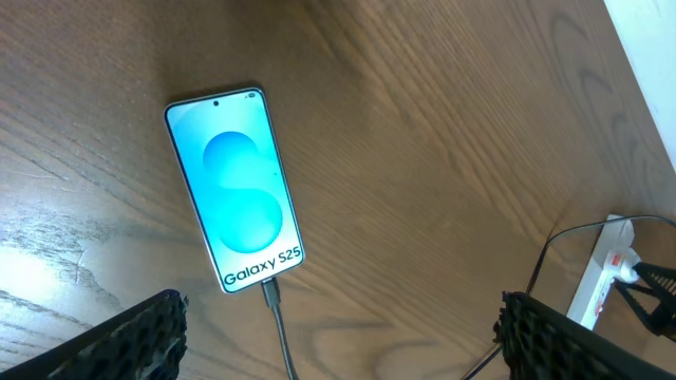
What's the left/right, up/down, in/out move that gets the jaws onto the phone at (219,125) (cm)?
8.5 cm left; 0.8 cm up; 16.4 cm forward.
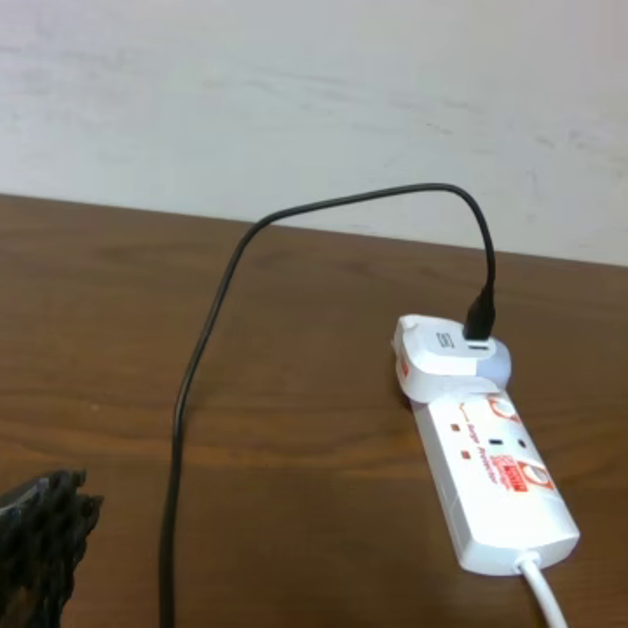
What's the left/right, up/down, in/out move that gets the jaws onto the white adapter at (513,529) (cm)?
7.9 cm right; 14.2 cm down; 13.7 cm forward.
